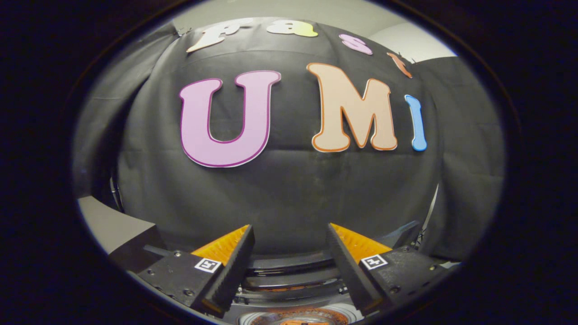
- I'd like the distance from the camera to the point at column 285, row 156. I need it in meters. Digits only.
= 0.346
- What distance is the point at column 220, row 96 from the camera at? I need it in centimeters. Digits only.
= 29.9
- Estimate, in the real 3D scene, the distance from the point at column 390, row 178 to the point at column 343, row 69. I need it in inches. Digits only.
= 17.4
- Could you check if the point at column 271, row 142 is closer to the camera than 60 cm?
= yes
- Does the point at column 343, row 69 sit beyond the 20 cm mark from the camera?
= yes
